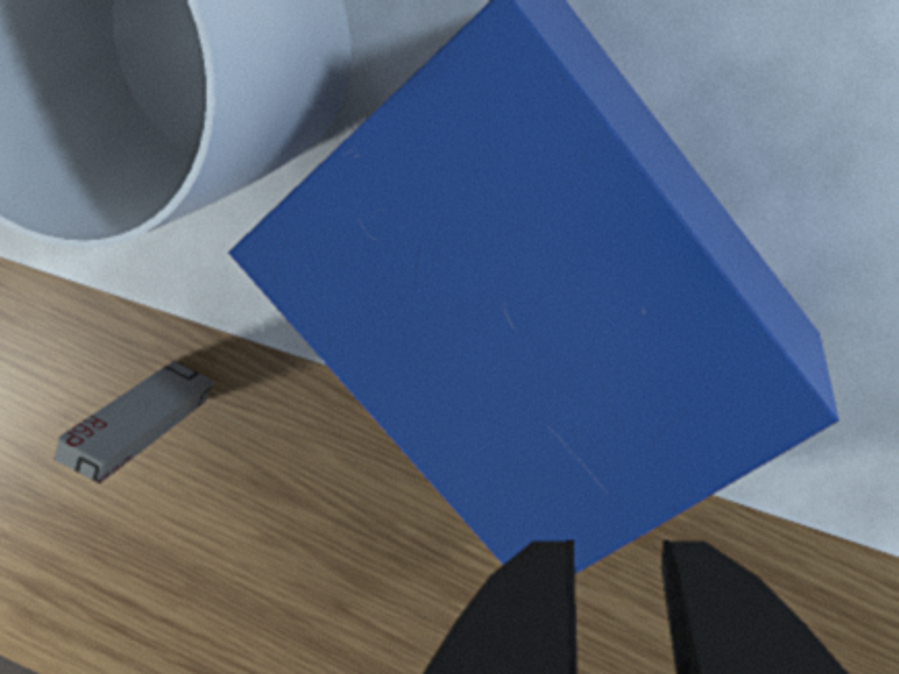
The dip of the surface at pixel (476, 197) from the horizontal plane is 0°.
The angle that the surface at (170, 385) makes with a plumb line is 0°.
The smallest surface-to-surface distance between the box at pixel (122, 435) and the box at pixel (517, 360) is 3.6 inches.
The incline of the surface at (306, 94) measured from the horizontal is 87°.
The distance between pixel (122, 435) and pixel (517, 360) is 6.2 inches.
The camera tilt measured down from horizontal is 64°.
